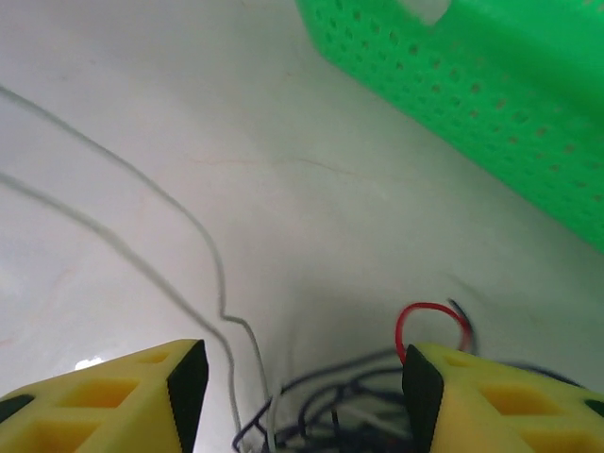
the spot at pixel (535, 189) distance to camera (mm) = 137
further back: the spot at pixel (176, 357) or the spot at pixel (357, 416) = spot at pixel (357, 416)
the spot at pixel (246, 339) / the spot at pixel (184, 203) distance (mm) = 64
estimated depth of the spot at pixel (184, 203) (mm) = 163
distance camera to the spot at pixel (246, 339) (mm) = 146
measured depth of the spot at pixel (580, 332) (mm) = 139
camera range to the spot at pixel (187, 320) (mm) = 150
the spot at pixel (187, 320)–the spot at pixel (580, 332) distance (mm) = 153
